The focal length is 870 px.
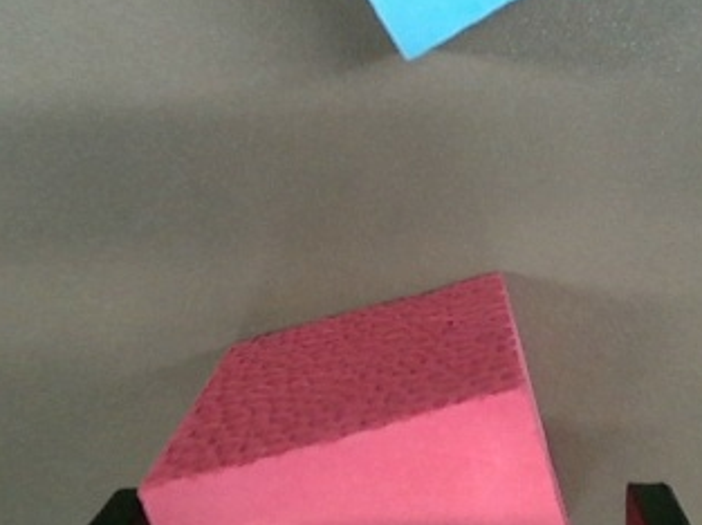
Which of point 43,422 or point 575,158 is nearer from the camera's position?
point 575,158

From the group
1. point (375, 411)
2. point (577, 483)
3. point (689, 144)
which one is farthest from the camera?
point (577, 483)

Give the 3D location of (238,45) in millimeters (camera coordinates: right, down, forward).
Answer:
(-22, -43, 172)

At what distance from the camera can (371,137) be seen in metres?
0.17

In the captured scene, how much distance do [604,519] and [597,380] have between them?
33mm

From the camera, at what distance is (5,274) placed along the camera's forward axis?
0.619 feet

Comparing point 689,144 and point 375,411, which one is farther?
point 689,144

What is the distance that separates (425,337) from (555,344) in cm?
3.8

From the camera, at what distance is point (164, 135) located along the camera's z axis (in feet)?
0.58

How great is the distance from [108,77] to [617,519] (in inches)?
5.63

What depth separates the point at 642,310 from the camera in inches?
7.01

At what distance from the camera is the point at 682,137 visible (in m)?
0.17

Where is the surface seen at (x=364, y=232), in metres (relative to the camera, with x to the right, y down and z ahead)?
(0.003, -0.006, 0.179)

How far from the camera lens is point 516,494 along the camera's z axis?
5.06 inches

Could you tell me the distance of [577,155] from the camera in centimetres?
17.1

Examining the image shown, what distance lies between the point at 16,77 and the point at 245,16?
4.7 cm

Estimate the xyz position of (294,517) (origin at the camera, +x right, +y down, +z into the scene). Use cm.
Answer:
(-0.8, 3.8, 13.4)

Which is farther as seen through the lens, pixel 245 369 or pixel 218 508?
pixel 245 369

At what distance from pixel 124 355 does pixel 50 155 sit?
0.145 feet

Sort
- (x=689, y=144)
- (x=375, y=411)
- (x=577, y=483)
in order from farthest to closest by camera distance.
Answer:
(x=577, y=483) > (x=689, y=144) > (x=375, y=411)

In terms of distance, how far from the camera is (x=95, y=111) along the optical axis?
178 millimetres

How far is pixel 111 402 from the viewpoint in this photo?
0.639ft

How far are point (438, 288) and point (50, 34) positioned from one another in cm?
9.2
